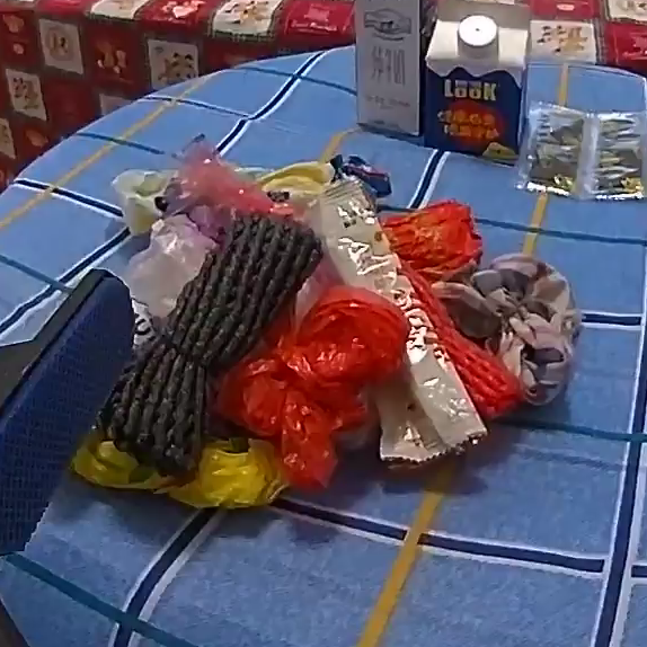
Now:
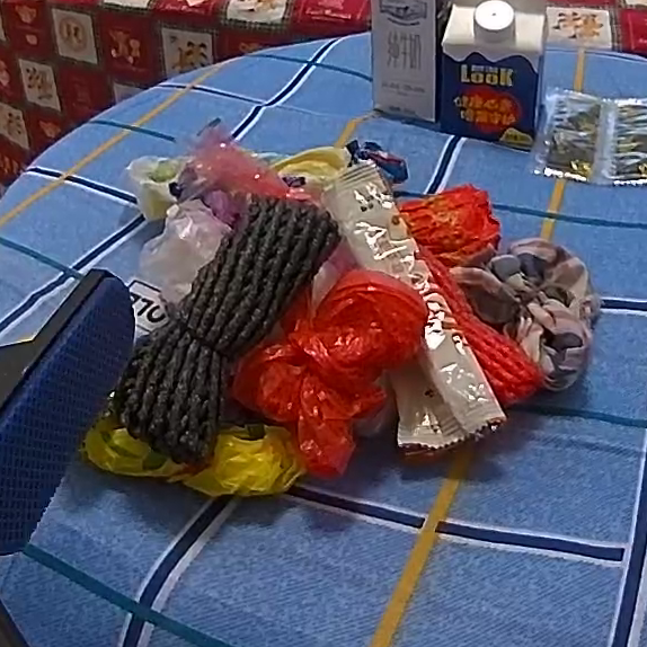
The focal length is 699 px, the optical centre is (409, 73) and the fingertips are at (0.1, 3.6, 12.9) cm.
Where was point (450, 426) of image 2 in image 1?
[432, 440]
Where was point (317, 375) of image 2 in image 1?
[300, 390]
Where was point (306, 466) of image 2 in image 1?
[289, 479]
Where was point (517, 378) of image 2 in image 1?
[499, 393]
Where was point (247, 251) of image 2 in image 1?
[231, 268]
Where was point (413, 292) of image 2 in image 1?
[394, 308]
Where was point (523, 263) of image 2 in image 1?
[505, 278]
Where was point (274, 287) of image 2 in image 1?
[258, 303]
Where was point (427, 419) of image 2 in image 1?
[410, 433]
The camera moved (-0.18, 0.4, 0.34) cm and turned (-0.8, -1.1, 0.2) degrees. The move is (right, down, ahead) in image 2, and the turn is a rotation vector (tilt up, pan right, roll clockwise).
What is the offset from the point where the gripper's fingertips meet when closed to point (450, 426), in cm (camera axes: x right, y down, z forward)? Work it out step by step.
In image 1: (432, 440)
Lens distortion: too large to triangulate
Estimated depth ≈ 25.2 cm
Right of the camera ≈ 1.6 cm
Down from the camera ≈ 14.1 cm
Offset = (right, down, depth) − fingertips = (1.6, 14.1, 25.2) − (0.1, 3.6, 12.9) = (1.5, 10.5, 12.3) cm
Between the fingers? no
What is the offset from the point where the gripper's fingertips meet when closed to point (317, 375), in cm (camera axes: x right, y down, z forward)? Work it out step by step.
In image 1: (300, 390)
Lens distortion: too large to triangulate
Estimated depth ≈ 24.6 cm
Right of the camera ≈ -3.5 cm
Down from the camera ≈ 11.5 cm
Offset = (right, down, depth) − fingertips = (-3.5, 11.5, 24.6) − (0.1, 3.6, 12.9) = (-3.6, 7.9, 11.7) cm
Between the fingers? no
